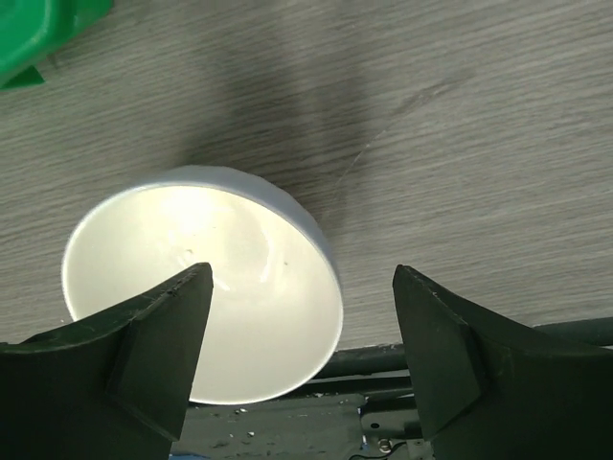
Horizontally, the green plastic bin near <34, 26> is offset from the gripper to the left.
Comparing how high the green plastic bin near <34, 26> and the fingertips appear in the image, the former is higher.
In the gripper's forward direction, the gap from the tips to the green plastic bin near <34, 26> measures 3.9 cm.
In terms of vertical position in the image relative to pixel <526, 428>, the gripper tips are further up.
